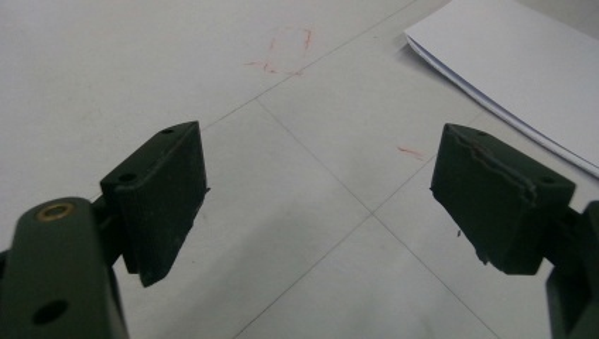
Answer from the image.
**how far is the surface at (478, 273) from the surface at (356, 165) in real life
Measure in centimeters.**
Looks like 7.3 cm.

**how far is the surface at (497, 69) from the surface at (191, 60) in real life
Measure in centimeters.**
Looks like 19.0 cm.

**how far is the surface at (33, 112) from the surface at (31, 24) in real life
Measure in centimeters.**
Looks like 8.0 cm.

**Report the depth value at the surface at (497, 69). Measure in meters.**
It's roughly 0.188 m from the lens.

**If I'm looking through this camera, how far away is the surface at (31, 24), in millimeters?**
Approximately 203 mm.

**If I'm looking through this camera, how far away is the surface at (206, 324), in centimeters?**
Depth: 12.2 cm.

